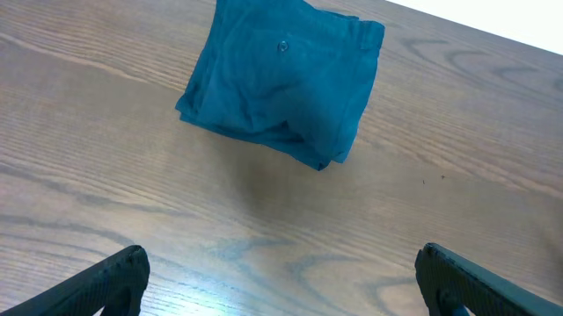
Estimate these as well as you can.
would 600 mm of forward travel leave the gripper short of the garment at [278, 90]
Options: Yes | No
No
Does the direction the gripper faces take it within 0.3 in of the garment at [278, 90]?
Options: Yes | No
No
